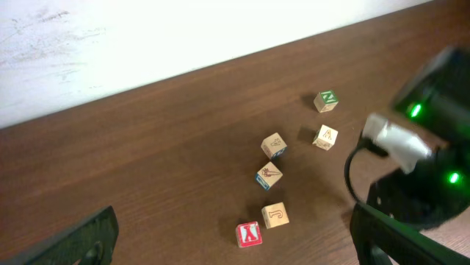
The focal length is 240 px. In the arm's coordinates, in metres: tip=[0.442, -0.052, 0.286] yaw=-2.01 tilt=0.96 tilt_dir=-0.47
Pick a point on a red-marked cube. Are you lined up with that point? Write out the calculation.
Red-marked cube: at (248, 235)
Where the gripper would land if it went straight down: (223, 251)
Offset right in the picture ≈ 0.035 m
Offset up in the picture ≈ 0.021 m
Picture right, in the arm's axes = (cos(yaw), sin(yaw)) = (cos(-2.01), sin(-2.01)) = (-0.425, -0.905)
Picture up, in the arm's axes = (-sin(yaw), cos(yaw)) = (0.905, -0.425)
Move = offset right × picture right + offset up × picture up = 0.035 × (-0.425, -0.905) + 0.021 × (0.905, -0.425) = (0.004, -0.041) m
New position = tip + move = (0.442, -0.052) + (0.004, -0.041) = (0.446, -0.093) m
Length of the move = √(0.004² + (-0.041)²) = 0.041 m
Lined up (within 0.02 m)? 0.041 ≥ 0.02, so no
